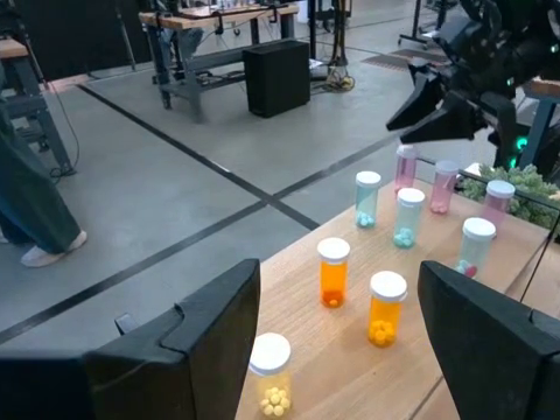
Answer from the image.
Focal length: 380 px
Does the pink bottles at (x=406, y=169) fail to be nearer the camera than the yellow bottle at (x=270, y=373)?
yes
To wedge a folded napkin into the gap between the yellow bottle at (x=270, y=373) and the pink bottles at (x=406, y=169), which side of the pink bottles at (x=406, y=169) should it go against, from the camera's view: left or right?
left
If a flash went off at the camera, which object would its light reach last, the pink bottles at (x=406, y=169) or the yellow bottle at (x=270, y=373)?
the pink bottles
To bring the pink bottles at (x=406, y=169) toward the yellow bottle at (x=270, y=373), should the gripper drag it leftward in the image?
yes
